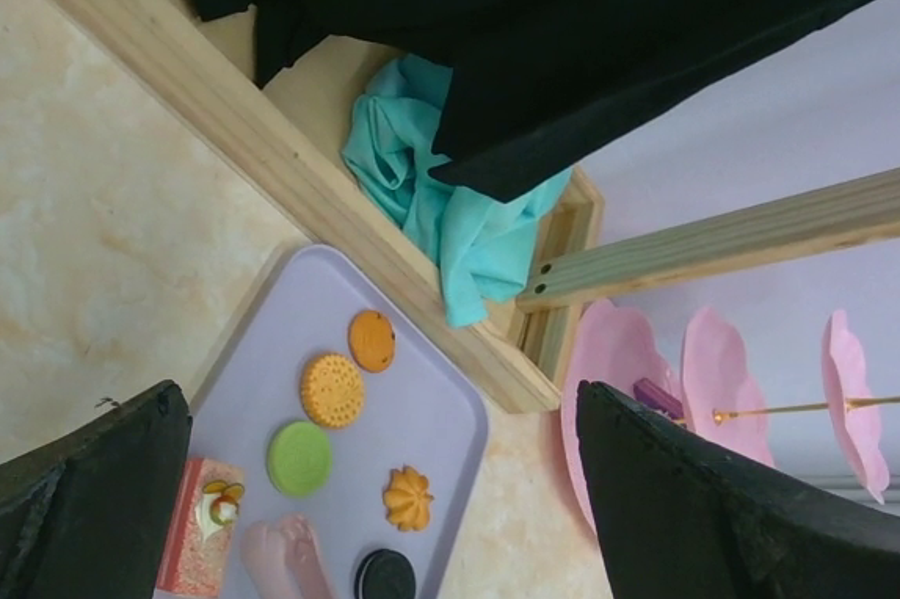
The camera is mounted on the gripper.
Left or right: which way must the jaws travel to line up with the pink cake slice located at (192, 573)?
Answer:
Relative to the end effector, the pink cake slice located at (192, 573) falls on the left.
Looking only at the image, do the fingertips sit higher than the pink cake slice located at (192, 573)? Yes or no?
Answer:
Yes.
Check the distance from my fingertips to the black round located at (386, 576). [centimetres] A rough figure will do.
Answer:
Distance from the claw tips to the black round located at (386, 576) is estimated at 32 centimetres.
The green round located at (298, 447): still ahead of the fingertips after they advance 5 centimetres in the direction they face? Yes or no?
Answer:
yes
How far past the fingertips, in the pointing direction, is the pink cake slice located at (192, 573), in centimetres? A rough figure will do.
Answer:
Moving straight along its axis, the tool tip reaches the level of the pink cake slice located at (192, 573) after 3 centimetres.
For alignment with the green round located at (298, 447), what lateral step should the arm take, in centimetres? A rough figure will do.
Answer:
Compared with the fingertips, the green round located at (298, 447) sits off to the side by 5 centimetres to the left.
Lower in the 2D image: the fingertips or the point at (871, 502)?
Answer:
The point at (871, 502) is lower in the 2D image.
